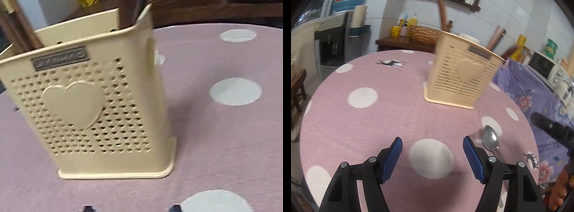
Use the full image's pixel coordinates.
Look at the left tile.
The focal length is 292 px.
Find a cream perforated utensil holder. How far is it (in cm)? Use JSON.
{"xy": [91, 114], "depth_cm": 25.1}
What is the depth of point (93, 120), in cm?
25.6
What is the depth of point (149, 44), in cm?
23.1
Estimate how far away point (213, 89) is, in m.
0.386
